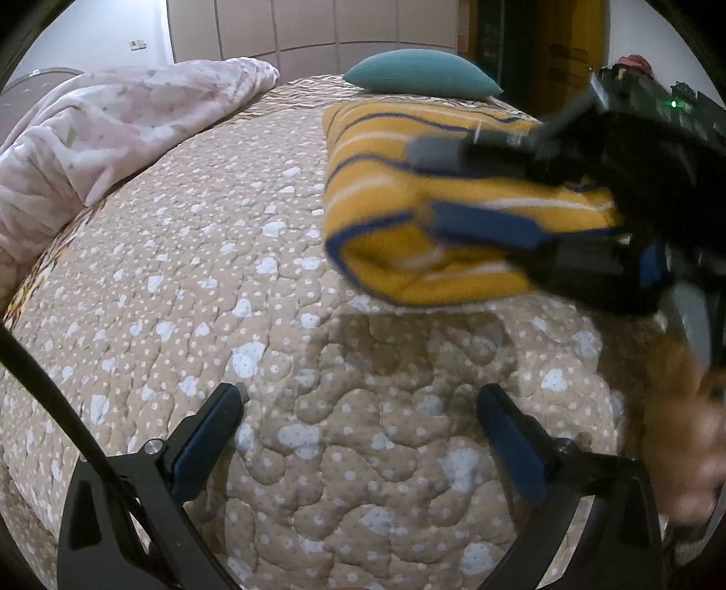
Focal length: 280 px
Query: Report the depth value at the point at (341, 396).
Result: 111mm
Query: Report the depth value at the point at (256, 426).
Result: 102mm
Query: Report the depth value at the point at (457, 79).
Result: 521mm
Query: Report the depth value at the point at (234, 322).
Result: 137mm
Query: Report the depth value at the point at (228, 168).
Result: 288mm
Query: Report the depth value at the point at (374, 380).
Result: 115mm
